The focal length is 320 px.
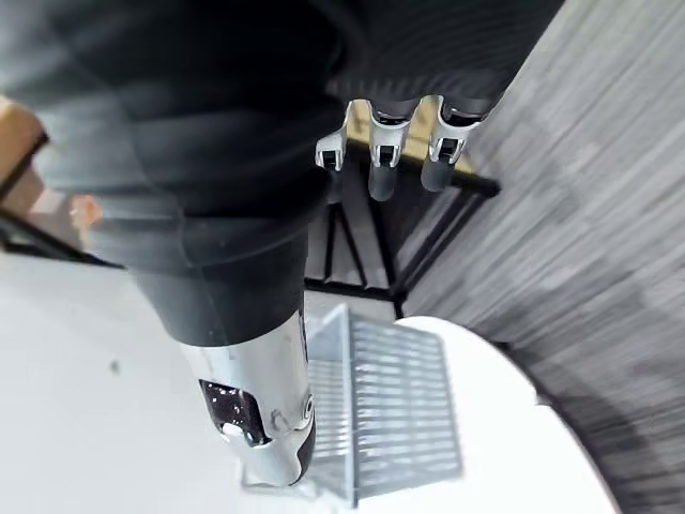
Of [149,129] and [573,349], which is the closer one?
[149,129]

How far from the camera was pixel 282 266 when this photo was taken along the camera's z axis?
0.073 metres

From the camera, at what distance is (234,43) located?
4.6 centimetres

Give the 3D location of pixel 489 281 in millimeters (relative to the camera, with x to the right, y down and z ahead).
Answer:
(487, 37, 1005)

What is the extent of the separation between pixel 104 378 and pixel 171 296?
3.232 ft

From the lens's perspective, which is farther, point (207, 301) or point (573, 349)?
point (573, 349)

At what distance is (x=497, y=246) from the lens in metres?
0.985

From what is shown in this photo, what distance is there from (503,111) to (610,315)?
0.659 meters

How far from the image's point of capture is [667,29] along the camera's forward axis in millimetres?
613

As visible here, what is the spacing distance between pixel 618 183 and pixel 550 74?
365 mm

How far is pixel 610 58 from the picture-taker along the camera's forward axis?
0.713 metres

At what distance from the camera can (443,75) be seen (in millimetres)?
80

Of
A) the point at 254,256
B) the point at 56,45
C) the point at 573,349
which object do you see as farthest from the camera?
the point at 573,349

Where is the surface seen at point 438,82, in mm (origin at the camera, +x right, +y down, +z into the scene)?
(27, -48, 83)

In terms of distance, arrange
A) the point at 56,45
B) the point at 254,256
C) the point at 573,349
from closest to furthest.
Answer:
1. the point at 56,45
2. the point at 254,256
3. the point at 573,349

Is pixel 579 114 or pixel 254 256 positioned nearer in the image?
pixel 254 256

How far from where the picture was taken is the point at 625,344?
0.668 metres

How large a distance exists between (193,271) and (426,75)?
0.071 metres

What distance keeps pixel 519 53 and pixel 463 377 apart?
57.0cm

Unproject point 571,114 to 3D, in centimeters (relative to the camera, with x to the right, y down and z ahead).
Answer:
(59.1, -38.6, 79.7)

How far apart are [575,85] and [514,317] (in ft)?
2.008

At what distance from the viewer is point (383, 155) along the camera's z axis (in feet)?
0.616

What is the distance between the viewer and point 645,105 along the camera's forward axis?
65.6 cm
